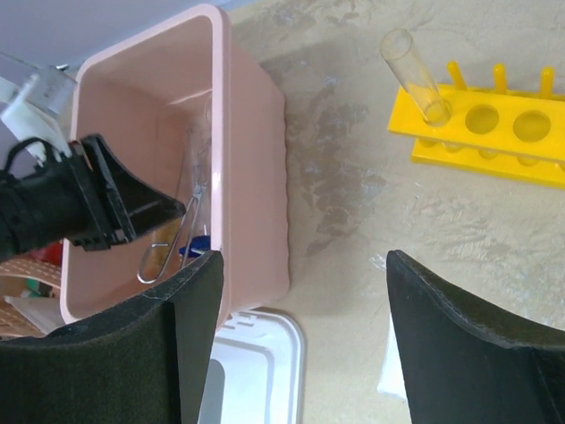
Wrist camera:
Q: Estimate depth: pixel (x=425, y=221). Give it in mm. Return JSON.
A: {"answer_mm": 362}
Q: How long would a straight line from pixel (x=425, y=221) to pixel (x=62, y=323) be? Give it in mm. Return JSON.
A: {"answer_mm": 499}
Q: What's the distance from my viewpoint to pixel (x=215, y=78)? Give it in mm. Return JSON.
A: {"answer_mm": 332}
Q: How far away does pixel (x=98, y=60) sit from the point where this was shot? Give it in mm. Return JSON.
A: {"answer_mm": 434}
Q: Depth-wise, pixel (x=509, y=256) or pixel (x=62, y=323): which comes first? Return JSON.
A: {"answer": "pixel (x=509, y=256)"}
